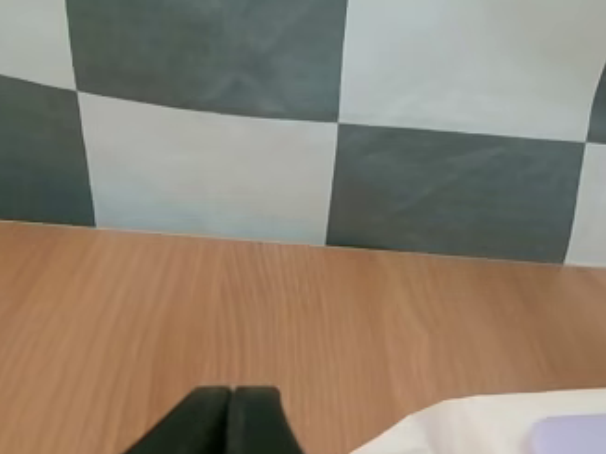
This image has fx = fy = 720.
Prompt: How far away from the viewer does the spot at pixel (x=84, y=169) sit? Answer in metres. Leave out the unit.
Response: 0.452

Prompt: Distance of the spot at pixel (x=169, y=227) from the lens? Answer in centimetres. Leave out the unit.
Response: 46.4

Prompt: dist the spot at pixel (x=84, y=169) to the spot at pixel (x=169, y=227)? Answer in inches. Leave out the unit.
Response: 2.5

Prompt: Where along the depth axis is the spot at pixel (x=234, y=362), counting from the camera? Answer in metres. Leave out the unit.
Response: 0.365

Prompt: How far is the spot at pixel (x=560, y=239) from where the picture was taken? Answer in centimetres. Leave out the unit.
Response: 46.2

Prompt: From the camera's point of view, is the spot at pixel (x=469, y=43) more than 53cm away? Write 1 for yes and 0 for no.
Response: 0

